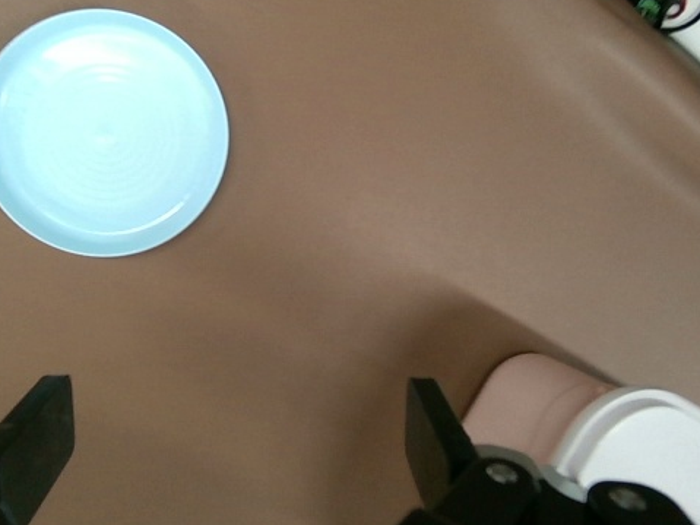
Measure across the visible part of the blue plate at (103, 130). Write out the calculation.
Actual size: about 18.8 cm
Edge pixels: (101, 9), (101, 256)
Size in the image = 256 - 9 = 247 px
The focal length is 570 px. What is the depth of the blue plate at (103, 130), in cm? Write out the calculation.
Depth = focal length * actual size / size in the image = 570 * 18.8 / 247 = 43.4 cm
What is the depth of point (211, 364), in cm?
48.2
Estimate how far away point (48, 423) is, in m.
0.14
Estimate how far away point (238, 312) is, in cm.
48.1
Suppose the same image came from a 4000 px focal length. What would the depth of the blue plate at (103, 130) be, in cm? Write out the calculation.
Depth = focal length * actual size / size in the image = 4000 * 18.8 / 247 = 304.5 cm
